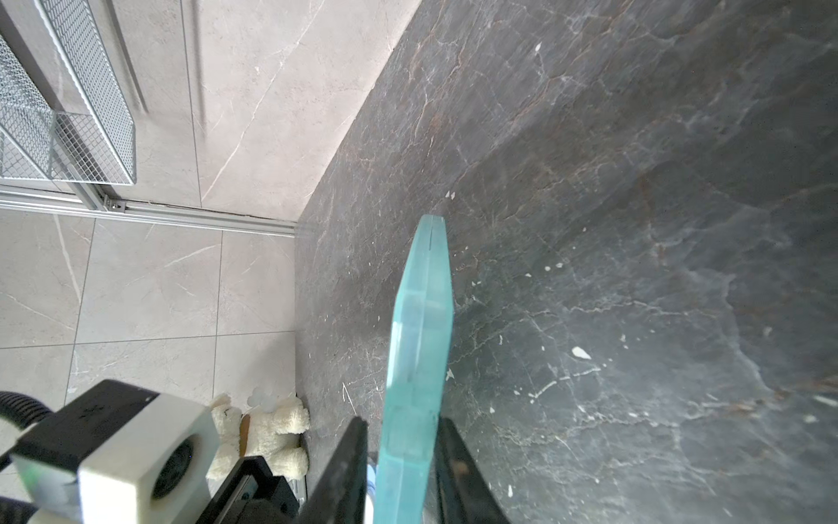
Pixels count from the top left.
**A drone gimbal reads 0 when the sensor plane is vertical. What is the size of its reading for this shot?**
35 degrees

